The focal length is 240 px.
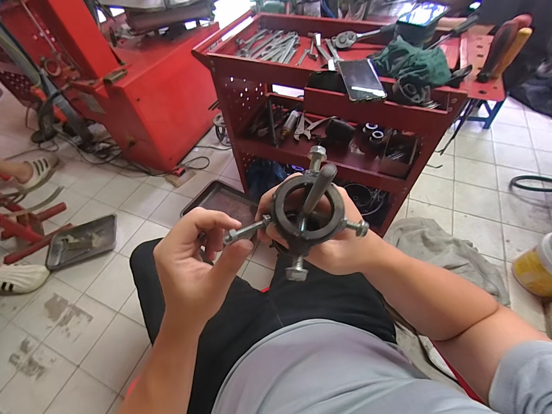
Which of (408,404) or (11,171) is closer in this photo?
(408,404)

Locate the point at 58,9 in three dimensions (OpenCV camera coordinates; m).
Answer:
(-0.707, -0.640, 0.780)

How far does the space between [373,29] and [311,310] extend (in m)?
0.782

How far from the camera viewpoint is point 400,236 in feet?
3.306

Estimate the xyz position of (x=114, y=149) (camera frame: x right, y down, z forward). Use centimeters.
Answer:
(-99.5, -35.6, 147.6)

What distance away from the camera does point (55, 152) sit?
1.464m

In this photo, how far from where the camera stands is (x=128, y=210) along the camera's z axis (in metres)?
1.230

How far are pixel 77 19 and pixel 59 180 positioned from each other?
0.847 m

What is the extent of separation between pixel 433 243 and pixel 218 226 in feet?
3.391

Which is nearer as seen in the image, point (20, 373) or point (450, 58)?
point (450, 58)

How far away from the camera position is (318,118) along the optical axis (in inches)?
38.05

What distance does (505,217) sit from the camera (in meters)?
1.042

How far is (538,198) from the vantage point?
1049 mm

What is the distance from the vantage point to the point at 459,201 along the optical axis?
111.7 centimetres

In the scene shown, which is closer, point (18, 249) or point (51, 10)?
point (51, 10)

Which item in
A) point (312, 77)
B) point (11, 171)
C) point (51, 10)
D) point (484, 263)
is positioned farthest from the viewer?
point (11, 171)

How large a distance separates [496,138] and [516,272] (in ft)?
3.078

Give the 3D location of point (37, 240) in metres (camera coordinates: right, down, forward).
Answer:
(-1.091, 0.152, 1.099)

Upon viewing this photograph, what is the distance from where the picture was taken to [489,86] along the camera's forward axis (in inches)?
19.93

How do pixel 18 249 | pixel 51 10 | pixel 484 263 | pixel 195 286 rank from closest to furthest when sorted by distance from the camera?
pixel 195 286 < pixel 51 10 < pixel 484 263 < pixel 18 249

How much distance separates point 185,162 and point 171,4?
713 mm

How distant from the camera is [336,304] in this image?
1.402 feet

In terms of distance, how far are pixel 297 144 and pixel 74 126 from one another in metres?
1.438
